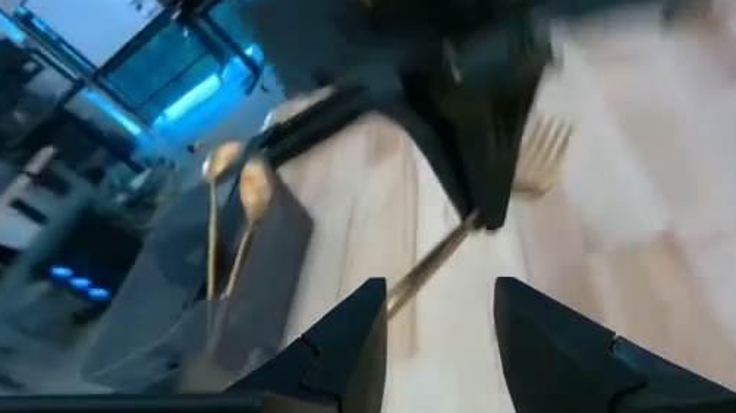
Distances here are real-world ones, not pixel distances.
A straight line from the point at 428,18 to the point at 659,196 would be 16.8 cm long.
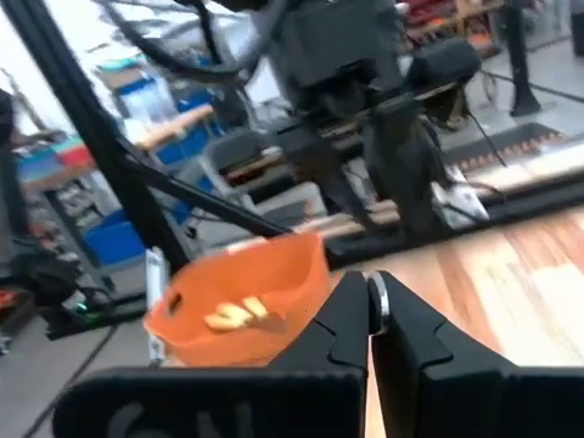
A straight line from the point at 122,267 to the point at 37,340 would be 91.6 cm long.
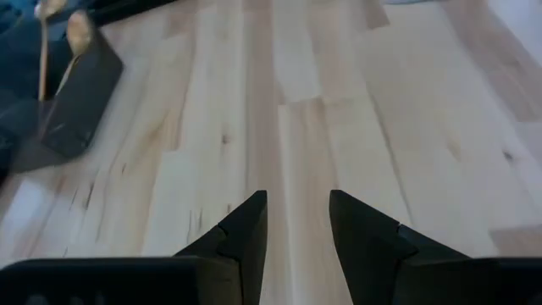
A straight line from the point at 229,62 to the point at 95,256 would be 25.0 cm long.
